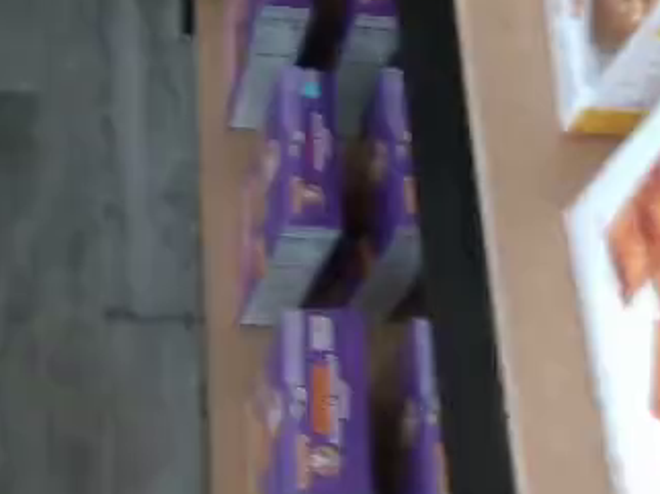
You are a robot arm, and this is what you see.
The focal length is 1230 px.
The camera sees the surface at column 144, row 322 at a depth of 115.1 cm.
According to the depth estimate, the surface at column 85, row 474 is 107.4 cm from the camera.
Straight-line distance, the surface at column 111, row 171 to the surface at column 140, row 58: 14.0 cm.
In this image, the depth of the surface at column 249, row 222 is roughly 107.8 cm.
